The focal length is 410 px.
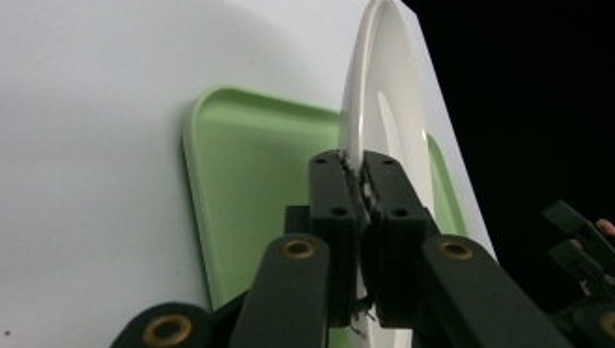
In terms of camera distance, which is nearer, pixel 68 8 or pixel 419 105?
pixel 68 8

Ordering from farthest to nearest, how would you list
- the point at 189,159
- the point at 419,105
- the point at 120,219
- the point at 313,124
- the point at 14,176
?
1. the point at 313,124
2. the point at 419,105
3. the point at 189,159
4. the point at 120,219
5. the point at 14,176

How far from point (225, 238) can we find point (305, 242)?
0.418 ft

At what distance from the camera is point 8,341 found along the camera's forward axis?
0.120 metres

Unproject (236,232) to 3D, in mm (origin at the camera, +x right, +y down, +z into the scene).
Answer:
(-35, 29, 202)

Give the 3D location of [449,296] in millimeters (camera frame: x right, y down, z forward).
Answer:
(21, 18, 60)

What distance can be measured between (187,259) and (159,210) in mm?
24

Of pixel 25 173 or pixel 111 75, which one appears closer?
pixel 25 173

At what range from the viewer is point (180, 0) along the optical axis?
21.6cm

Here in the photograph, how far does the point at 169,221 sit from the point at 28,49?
0.083m

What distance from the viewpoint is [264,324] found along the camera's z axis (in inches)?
2.14

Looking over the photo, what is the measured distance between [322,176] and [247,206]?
11.6 centimetres

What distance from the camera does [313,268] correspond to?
0.067m

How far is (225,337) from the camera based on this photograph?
2.43 inches

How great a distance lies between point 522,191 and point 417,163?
0.950 metres

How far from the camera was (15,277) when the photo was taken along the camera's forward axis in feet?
0.412

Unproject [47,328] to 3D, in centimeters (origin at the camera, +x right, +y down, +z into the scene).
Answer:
(-8.1, 4.8, 12.9)

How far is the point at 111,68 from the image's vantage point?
0.171 metres

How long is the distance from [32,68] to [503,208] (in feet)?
3.788

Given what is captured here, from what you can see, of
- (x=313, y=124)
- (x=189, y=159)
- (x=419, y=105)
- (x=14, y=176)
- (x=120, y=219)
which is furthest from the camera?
(x=313, y=124)

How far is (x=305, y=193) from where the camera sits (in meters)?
0.260

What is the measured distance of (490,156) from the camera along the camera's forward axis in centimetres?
109.2

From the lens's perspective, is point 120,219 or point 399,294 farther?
point 120,219
